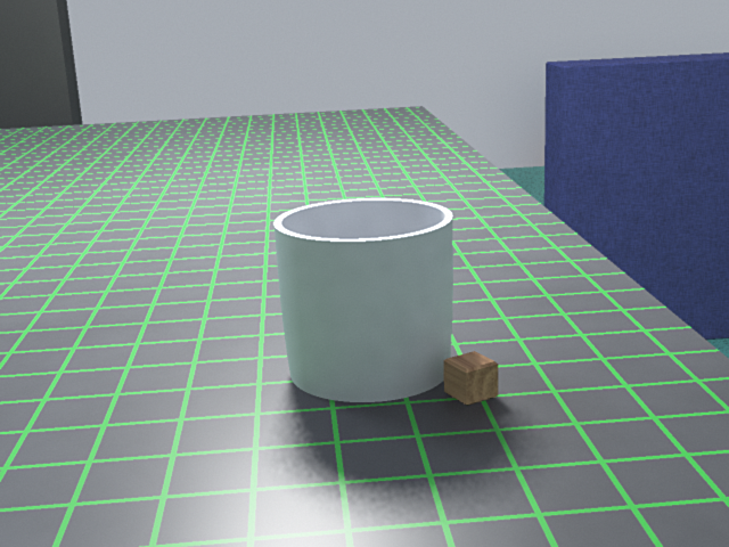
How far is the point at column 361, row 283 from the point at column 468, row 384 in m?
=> 0.08
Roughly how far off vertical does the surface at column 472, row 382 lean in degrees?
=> 0
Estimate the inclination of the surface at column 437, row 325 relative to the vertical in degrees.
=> 2
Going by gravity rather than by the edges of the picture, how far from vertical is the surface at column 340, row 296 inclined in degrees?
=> 1
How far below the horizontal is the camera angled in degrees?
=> 17
